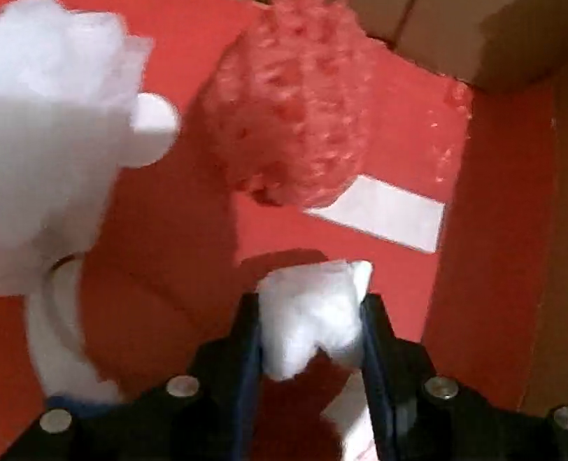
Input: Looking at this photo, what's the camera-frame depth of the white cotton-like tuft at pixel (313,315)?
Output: about 10.4 centimeters
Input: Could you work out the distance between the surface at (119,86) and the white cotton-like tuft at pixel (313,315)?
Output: about 7.8 centimeters
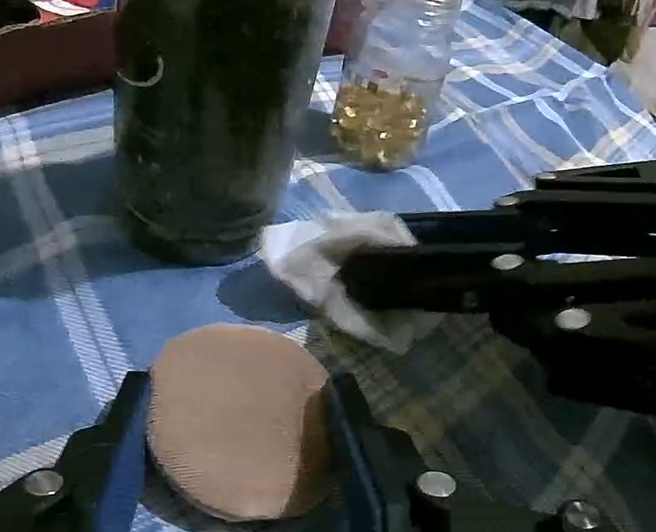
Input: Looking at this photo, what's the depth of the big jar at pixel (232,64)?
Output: about 10.8 centimeters
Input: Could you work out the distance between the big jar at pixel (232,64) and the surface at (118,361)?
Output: about 8.0 centimeters
